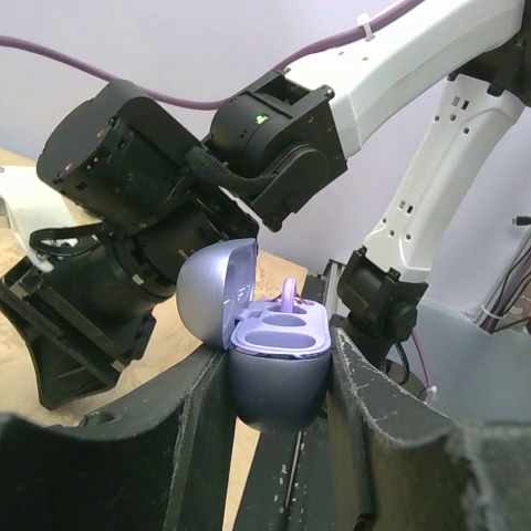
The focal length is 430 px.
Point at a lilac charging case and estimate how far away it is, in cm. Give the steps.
Pixel: (279, 349)
Edges: (212, 246), (314, 417)
Apparent size = √((314 − 212)² + (417 − 246)²) = 199 px
Actual size ≈ 5.2 cm
Depth = focal length × actual size / apparent size = 430 × 5.2 / 199 = 11.2 cm
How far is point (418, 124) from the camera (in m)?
0.684
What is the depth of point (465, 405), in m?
0.547
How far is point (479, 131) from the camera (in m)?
0.380
